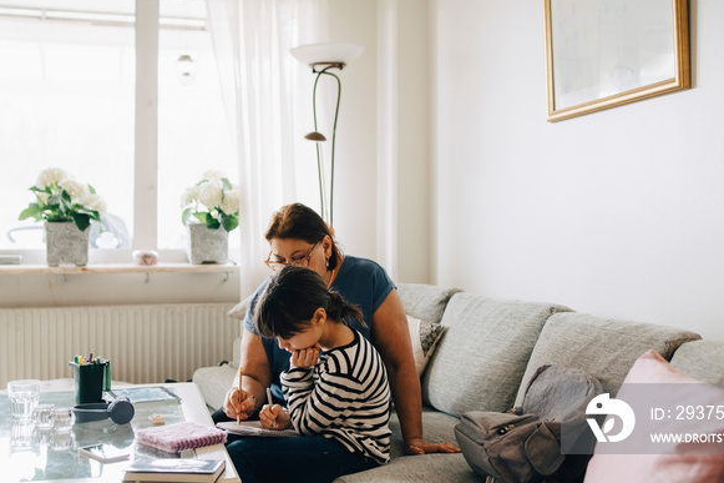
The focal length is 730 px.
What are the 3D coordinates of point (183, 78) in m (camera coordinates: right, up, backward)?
(-0.91, 0.83, -3.73)

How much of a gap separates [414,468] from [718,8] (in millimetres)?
1441

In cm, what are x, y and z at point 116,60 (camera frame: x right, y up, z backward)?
(-129, 95, -384)

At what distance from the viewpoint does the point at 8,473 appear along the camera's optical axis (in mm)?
1614

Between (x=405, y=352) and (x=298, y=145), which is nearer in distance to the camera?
(x=405, y=352)

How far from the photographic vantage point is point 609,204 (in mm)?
2358

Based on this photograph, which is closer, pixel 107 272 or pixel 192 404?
pixel 192 404

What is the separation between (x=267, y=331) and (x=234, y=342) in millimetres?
1862

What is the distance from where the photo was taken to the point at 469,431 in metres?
1.79

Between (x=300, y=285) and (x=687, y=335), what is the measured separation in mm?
949

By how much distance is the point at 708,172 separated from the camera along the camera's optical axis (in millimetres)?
1954

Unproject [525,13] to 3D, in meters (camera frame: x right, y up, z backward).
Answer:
(0.64, 0.89, -2.86)

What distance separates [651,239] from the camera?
7.11 feet

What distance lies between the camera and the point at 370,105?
13.1 feet

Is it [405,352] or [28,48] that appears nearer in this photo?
[405,352]

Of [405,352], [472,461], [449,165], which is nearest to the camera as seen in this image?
[472,461]

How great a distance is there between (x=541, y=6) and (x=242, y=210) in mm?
1732

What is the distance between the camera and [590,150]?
2463 mm

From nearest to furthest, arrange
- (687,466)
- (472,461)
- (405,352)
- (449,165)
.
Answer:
(687,466)
(472,461)
(405,352)
(449,165)

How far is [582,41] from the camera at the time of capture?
2460 mm

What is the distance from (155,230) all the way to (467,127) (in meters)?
1.71

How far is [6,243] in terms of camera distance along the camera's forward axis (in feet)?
12.0

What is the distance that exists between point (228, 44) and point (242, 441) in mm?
2451
